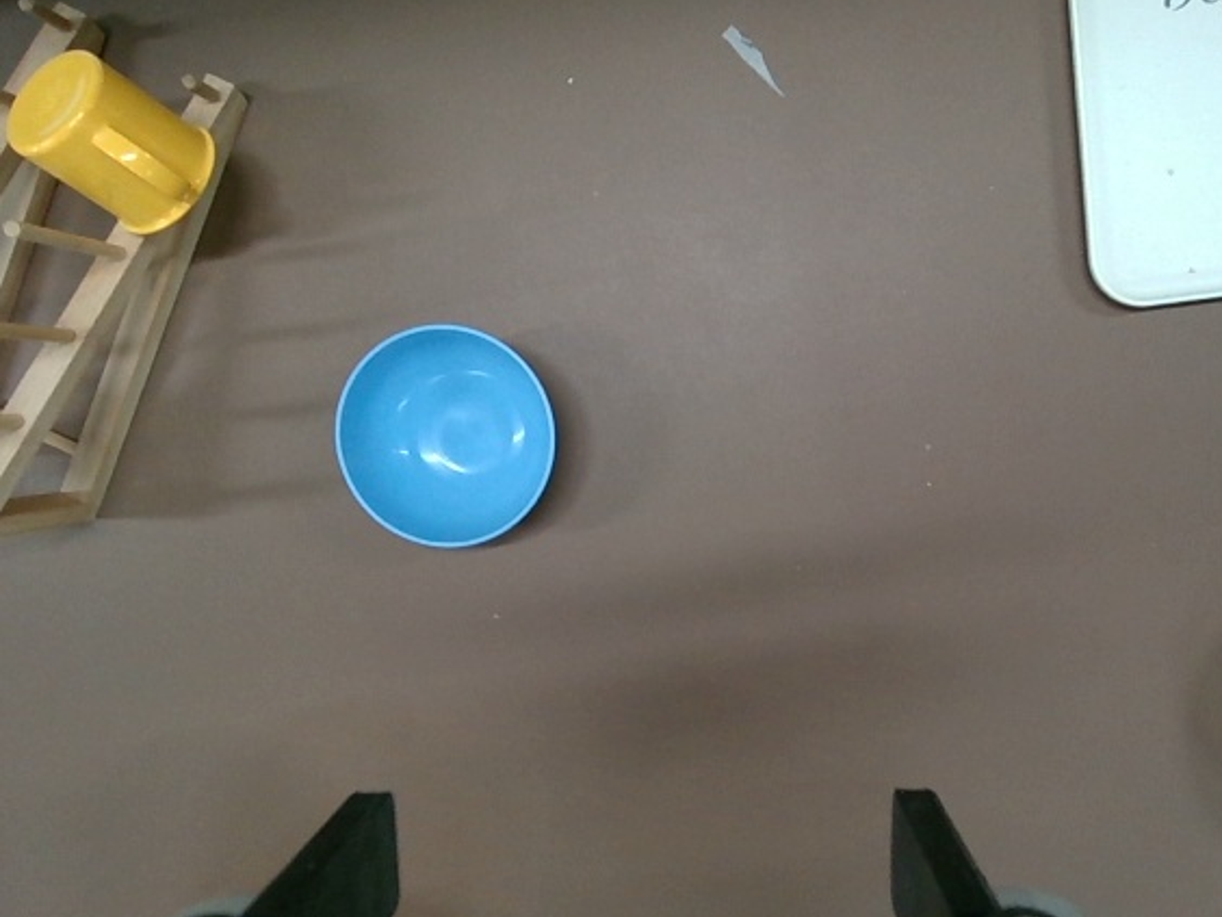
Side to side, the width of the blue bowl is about 0.13 meters.
